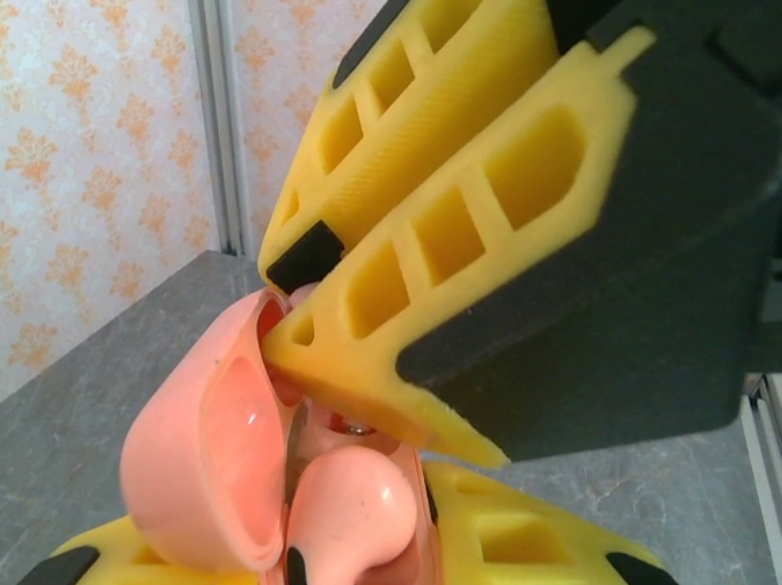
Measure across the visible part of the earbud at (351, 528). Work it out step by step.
Real span: about 1.5 cm
Edge pixels: (291, 513), (408, 543)
Apparent span = sqrt((408 - 291)^2 + (543 - 513)^2) = 121 px
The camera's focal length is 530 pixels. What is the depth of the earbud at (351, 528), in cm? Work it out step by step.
Depth = focal length * real span / apparent span = 530 * 1.5 / 121 = 6.6 cm
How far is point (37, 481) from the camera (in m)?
0.471
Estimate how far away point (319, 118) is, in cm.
9.1
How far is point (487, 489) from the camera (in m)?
0.079
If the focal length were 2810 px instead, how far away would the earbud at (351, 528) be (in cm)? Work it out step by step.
Depth = focal length * real span / apparent span = 2810 * 1.5 / 121 = 34.8 cm
